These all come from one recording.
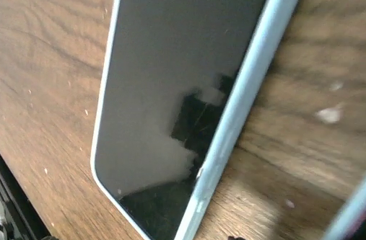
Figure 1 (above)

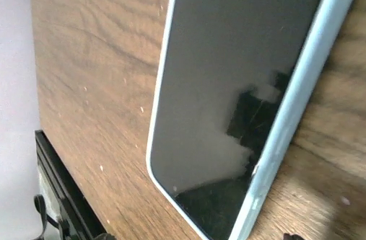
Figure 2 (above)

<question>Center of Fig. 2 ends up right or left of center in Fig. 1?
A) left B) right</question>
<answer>A</answer>
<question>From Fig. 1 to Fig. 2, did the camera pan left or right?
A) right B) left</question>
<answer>B</answer>
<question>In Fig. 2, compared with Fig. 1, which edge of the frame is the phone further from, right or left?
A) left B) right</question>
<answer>A</answer>
